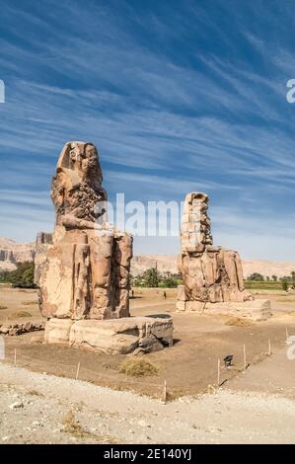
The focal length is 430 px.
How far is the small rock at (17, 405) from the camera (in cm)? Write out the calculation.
Edges: (9, 406), (23, 404)
Actual size ≈ 24.3 cm
Apparent size = √((23 − 9)² + (406 − 404)²) = 14 px
Depth = focal length × actual size / apparent size = 430 × 24.3 / 14 = 746.4 cm
